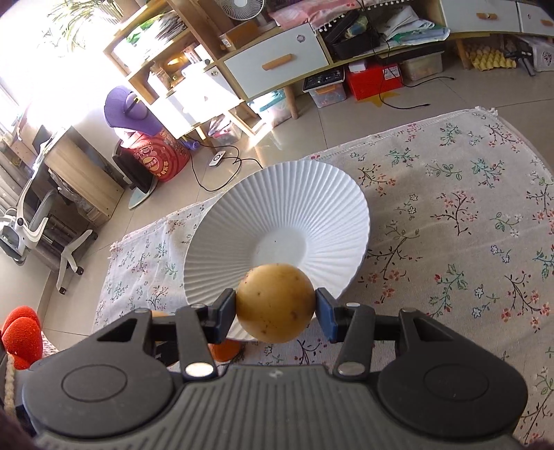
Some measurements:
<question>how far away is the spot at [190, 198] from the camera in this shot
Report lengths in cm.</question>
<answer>110.5 centimeters.</answer>
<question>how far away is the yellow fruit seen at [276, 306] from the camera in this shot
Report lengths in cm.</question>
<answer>12.3 centimeters.</answer>
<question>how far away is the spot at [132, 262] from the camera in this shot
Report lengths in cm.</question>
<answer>44.2 centimeters.</answer>
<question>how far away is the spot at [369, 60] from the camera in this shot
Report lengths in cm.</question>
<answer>82.2 centimeters.</answer>
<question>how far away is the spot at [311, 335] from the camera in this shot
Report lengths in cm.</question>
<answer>21.9 centimeters.</answer>
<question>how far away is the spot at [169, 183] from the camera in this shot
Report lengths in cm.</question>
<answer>130.3 centimeters.</answer>
